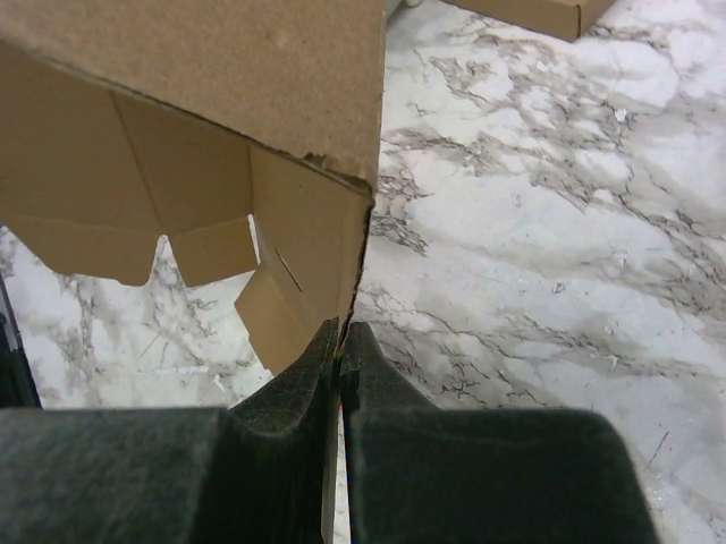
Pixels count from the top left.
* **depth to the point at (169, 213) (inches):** 9
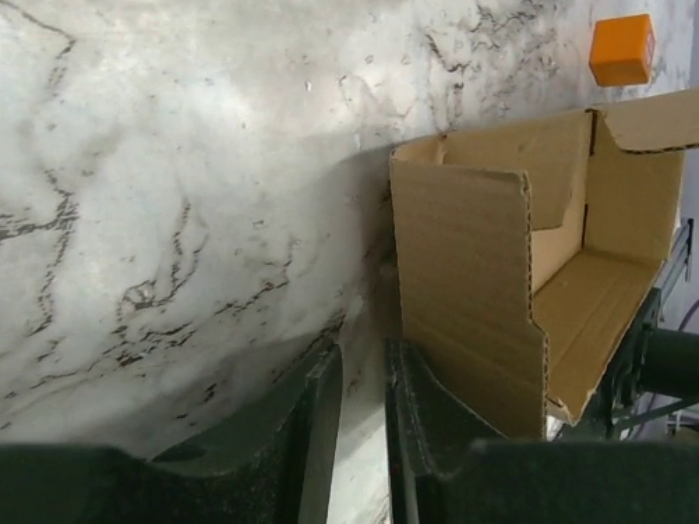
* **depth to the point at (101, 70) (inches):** 4
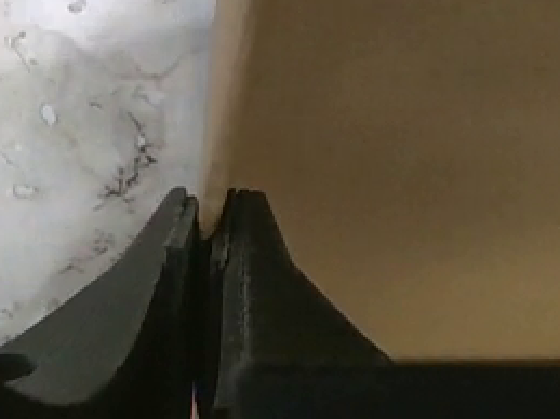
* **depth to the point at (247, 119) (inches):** 7
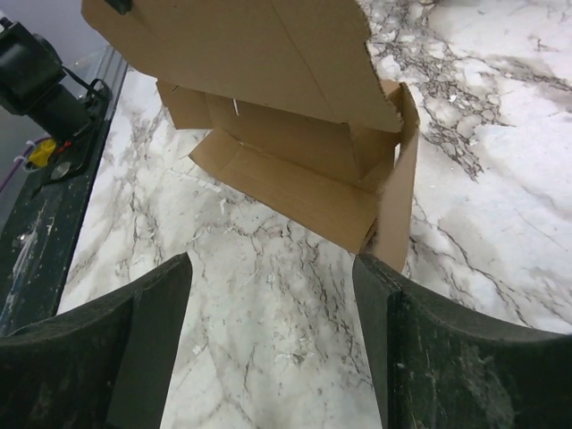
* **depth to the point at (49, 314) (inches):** 13
